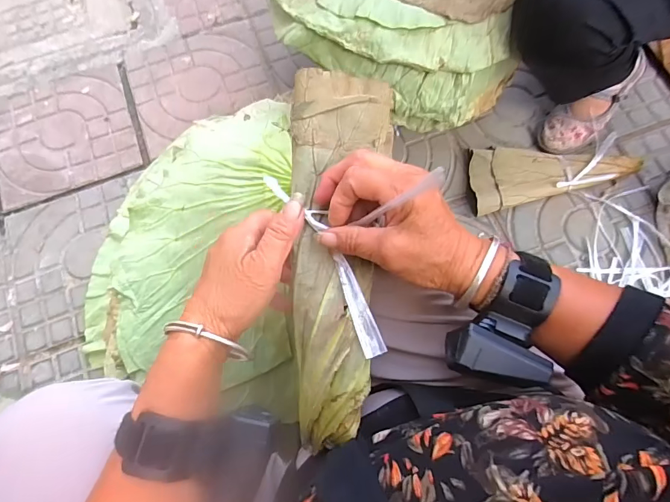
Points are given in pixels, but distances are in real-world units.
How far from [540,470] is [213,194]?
0.501m

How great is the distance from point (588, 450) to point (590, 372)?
0.087 metres

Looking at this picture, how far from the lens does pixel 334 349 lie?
30.7 cm

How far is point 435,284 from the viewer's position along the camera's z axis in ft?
0.957

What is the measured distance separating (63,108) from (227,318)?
0.873 m

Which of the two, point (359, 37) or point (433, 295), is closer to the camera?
point (433, 295)

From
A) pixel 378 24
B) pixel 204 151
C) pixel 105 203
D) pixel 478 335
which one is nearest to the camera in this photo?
pixel 478 335

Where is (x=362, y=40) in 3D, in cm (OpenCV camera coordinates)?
(3.7, -28.6, 55.8)

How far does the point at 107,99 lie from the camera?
2.938ft

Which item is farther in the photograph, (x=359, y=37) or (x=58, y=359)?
(x=58, y=359)

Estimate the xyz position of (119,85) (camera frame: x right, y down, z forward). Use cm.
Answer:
(-47.1, -36.4, 90.6)

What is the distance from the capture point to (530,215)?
768 mm

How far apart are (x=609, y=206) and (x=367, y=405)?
0.661 meters

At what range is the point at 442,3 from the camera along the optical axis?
546 millimetres

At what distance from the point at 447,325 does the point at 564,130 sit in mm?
614

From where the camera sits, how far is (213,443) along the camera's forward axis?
26.5cm

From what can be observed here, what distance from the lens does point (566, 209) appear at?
760 millimetres

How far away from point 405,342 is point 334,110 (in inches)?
8.03

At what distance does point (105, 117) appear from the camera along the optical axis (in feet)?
2.898

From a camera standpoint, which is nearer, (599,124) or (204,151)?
(204,151)

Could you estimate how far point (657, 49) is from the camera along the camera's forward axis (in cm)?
75.2

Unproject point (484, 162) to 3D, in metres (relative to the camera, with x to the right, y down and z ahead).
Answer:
(0.282, -0.167, 0.776)

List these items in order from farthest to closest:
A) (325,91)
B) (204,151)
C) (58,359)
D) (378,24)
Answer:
(58,359) → (204,151) → (378,24) → (325,91)
